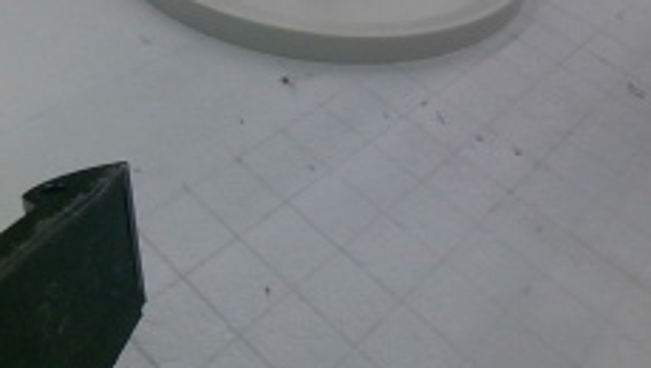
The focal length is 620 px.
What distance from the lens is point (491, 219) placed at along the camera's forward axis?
197 mm

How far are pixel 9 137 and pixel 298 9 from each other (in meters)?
0.11

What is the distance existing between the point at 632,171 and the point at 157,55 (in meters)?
0.18

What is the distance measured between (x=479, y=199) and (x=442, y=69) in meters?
0.07

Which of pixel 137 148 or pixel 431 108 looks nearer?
pixel 137 148

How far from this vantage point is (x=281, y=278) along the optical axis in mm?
177

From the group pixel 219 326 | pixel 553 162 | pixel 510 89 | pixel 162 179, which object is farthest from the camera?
pixel 510 89

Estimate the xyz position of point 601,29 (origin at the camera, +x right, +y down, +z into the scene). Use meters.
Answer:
(0.130, -0.072, 0.276)

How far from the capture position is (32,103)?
0.21m

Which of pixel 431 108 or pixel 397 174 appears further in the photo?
pixel 431 108

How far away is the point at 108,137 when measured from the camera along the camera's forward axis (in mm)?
205

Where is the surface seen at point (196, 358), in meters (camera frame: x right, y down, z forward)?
(-0.032, 0.044, 0.160)

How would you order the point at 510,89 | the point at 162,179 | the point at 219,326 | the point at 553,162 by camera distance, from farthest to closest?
the point at 510,89
the point at 553,162
the point at 162,179
the point at 219,326

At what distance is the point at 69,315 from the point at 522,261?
142mm

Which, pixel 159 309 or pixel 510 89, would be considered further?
pixel 510 89

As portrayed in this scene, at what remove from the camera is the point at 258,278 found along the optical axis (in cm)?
17.6

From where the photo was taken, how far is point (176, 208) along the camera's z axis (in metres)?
0.19

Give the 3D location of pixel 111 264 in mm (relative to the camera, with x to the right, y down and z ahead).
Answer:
(-31, 12, 92)

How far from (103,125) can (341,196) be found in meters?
0.08

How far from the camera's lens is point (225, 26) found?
0.784ft

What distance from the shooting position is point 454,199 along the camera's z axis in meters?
0.20

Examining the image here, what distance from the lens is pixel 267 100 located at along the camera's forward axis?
0.733 feet

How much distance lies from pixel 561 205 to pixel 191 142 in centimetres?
12.6
